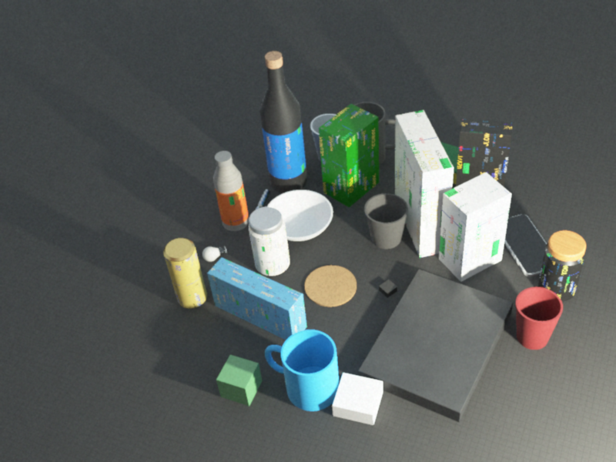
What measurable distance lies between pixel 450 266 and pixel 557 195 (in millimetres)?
290

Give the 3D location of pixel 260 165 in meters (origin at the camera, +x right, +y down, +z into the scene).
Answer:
(-0.099, -0.138, 1.693)

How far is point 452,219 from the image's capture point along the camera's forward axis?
1368 mm

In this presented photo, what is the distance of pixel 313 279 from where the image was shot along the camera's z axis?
57.52 inches

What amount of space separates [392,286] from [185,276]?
1.180ft

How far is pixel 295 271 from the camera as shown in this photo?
1.48m

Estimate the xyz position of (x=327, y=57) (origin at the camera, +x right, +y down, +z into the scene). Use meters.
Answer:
(0.047, -0.417, 1.947)

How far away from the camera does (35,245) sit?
157.7cm

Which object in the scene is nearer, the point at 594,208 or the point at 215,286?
the point at 215,286

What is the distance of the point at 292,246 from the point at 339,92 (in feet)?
1.58

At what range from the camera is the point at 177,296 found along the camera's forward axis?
1.42m

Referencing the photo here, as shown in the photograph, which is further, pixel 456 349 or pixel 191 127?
pixel 191 127

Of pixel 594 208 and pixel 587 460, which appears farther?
pixel 594 208

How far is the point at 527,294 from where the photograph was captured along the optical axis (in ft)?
4.30

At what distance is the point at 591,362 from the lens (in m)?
1.30

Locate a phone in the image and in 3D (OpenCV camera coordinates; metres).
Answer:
(525, 244), at (0.396, 0.025, 1.476)

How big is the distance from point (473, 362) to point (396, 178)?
41.3cm

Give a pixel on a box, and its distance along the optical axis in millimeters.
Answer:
(357, 398), 1251 millimeters

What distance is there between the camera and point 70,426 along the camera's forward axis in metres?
1.29
